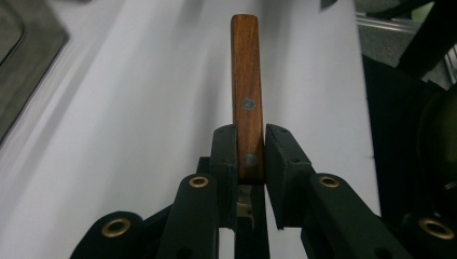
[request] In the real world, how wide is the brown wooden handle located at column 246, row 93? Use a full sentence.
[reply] A grasp on the brown wooden handle located at column 246, row 93 requires a jaw opening of about 1.2 cm.
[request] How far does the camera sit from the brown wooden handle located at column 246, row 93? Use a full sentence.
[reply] In camera coordinates, the brown wooden handle located at column 246, row 93 has a depth of 9.8 cm.
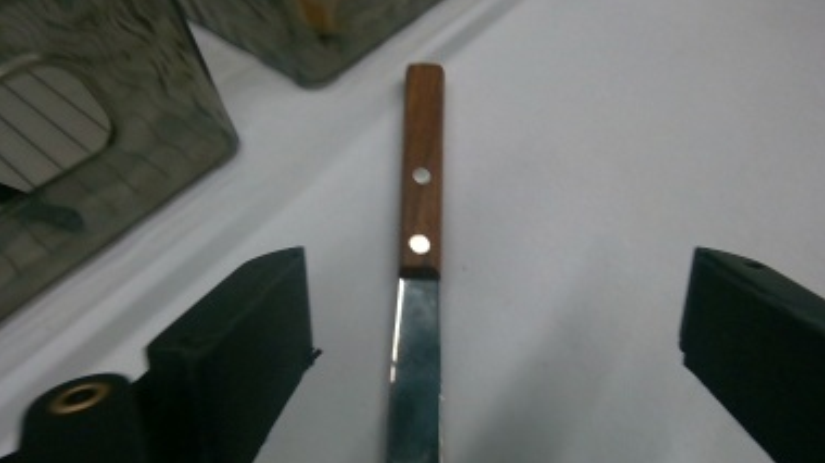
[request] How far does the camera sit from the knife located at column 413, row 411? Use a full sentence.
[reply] In camera coordinates, the knife located at column 413, row 411 has a depth of 12.7 cm.
